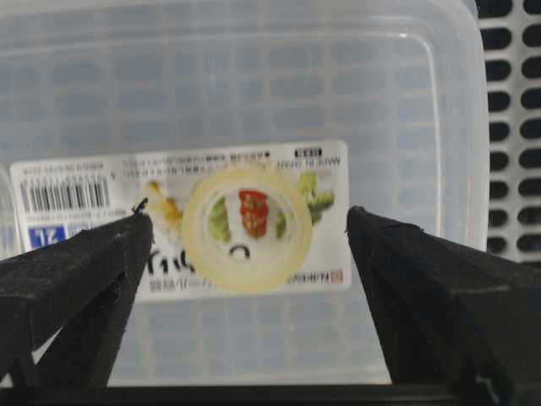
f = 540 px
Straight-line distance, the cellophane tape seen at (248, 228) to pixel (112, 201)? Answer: The distance is about 4.7 centimeters.
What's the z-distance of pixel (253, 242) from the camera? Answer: It's 18.5 centimeters away.
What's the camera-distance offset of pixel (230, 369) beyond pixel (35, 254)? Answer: Close to 7.8 centimeters.
